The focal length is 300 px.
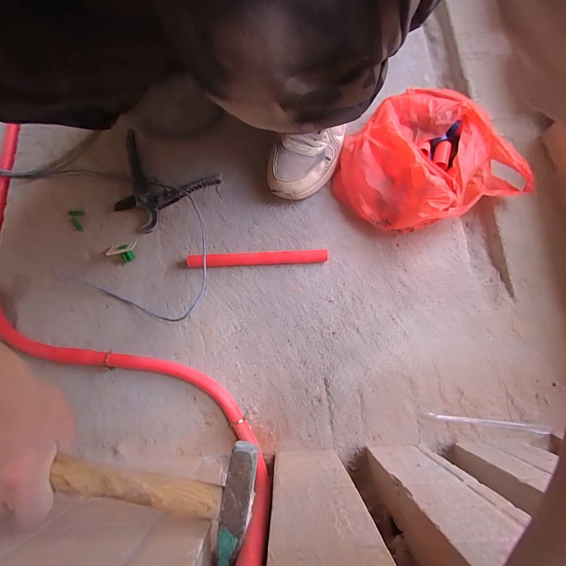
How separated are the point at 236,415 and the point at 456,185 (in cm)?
49.8

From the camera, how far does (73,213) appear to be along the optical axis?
536 mm

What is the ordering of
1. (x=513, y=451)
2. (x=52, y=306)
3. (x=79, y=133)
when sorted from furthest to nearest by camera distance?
(x=79, y=133) → (x=52, y=306) → (x=513, y=451)

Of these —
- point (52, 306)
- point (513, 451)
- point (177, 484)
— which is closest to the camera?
point (177, 484)

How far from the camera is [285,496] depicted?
308 mm

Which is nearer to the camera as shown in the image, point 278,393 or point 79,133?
point 278,393

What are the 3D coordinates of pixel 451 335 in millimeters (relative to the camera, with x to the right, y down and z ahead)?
(275, 87, 496)

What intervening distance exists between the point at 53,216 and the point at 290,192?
418 millimetres

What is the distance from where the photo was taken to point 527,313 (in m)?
0.504

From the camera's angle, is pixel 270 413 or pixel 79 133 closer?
pixel 270 413

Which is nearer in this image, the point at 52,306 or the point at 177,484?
the point at 177,484

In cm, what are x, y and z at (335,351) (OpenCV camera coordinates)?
(8.5, 11.1, 49.1)

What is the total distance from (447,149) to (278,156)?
0.289 metres

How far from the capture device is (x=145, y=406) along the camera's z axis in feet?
1.550

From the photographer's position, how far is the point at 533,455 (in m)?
0.398

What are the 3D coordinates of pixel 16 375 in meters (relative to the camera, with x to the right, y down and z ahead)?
(-0.230, 0.080, 0.263)

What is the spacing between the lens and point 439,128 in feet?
1.652

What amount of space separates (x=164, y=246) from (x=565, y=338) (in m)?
0.683

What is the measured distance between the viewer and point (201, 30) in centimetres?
14.3

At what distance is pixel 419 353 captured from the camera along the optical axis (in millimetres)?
489

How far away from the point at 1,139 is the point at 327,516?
81.7cm

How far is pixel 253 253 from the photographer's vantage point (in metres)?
0.524

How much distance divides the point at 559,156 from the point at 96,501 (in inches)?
32.50
